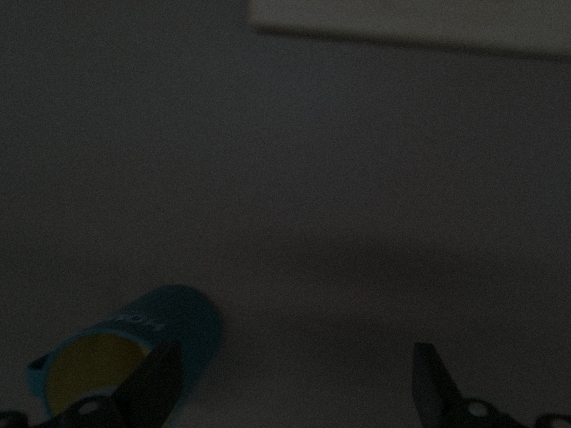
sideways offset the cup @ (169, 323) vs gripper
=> left 93 mm
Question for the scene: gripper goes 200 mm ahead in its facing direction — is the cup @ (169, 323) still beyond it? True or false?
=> false
